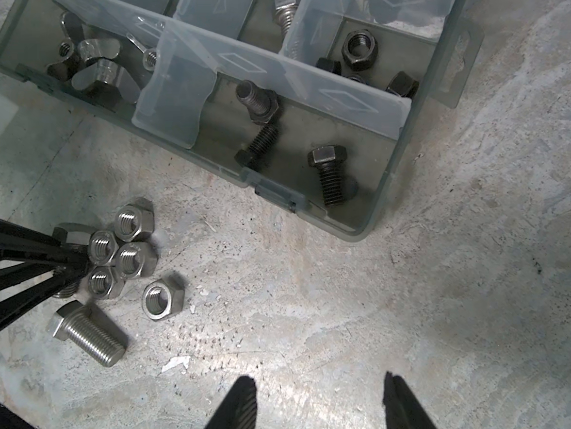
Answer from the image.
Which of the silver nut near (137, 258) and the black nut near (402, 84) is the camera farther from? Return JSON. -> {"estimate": "silver nut"}
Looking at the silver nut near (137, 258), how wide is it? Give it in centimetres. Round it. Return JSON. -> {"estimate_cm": 3}
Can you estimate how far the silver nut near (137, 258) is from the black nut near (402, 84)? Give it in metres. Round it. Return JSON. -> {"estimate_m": 0.21}
